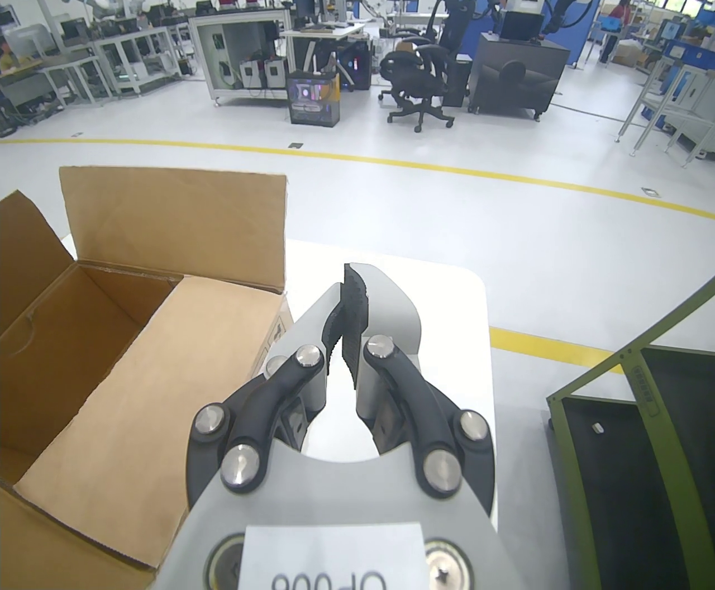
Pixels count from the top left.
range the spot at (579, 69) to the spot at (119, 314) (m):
7.16
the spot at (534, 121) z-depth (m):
2.71
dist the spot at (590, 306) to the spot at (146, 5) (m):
6.59
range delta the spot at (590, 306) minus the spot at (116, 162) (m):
-1.00
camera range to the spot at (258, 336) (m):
0.26
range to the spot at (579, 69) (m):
4.30
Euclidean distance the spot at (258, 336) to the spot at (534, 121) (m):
3.69
